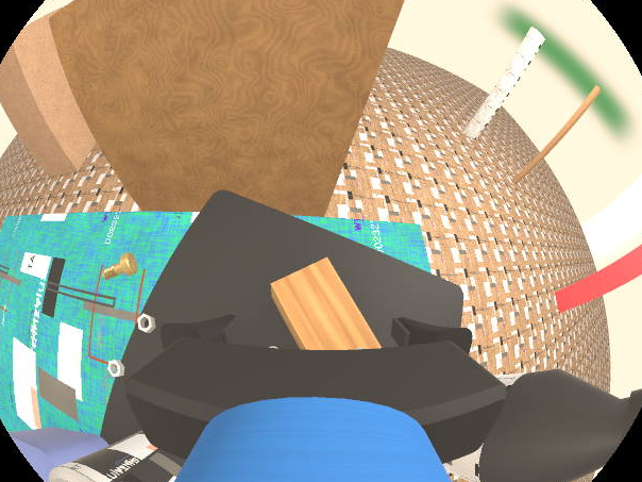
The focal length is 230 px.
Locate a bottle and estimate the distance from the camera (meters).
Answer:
(512, 399), 0.051 meters

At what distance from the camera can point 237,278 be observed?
0.163 meters

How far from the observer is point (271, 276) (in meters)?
0.169

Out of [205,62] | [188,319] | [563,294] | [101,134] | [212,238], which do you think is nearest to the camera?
[188,319]

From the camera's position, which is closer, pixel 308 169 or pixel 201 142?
pixel 201 142

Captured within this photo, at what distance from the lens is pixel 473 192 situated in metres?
1.268

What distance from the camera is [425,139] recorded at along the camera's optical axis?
141.9cm

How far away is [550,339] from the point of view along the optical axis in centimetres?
87.1

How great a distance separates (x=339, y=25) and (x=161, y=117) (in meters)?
0.413

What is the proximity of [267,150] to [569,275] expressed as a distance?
2.703 meters

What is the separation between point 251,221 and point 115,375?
0.176 metres

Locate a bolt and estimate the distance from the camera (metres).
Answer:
(123, 266), 0.131 metres

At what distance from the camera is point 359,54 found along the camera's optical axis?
0.997 feet

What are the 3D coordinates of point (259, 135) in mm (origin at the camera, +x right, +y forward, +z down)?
(-138, 464, -239)

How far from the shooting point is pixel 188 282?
153 millimetres

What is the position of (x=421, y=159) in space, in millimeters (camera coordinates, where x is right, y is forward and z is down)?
(641, 1283, -521)

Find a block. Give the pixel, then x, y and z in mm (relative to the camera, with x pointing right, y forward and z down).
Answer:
(321,310), at (0, 129, 41)

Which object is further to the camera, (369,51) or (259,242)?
(369,51)

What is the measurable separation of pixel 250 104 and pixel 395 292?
0.433 meters

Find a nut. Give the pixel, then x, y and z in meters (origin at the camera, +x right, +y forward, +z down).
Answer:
[142, 320], at (-0.135, 0.128, 0.061)

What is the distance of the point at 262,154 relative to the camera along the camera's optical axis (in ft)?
1.699
